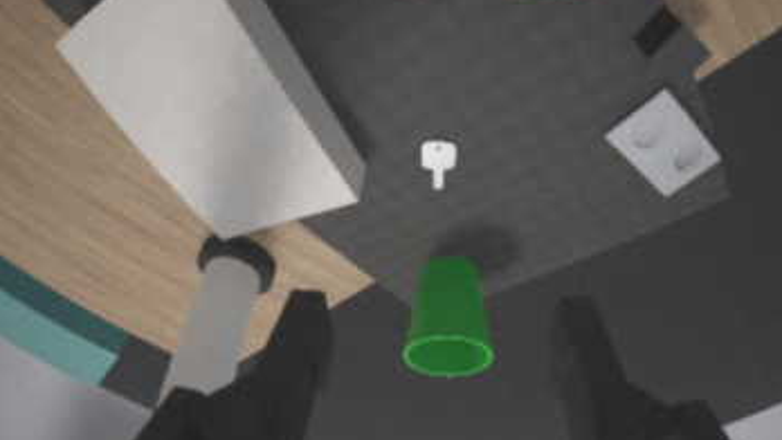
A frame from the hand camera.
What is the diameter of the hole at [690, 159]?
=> ~1.2 inches
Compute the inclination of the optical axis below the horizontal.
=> ~42°
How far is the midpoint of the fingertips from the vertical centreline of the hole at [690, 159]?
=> ~9.5 inches
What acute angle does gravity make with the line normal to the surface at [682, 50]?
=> ~0°
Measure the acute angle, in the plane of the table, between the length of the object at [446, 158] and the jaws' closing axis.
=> ~89°
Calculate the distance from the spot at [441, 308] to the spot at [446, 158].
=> ~5.4 inches
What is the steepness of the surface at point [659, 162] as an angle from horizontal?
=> ~0°
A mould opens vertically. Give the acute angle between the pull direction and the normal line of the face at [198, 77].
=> ~0°
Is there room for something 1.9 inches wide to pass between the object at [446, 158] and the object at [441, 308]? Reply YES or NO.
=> YES
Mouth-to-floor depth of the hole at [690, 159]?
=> ~0.3 inches
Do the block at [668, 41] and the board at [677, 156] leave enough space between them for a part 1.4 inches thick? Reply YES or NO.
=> NO
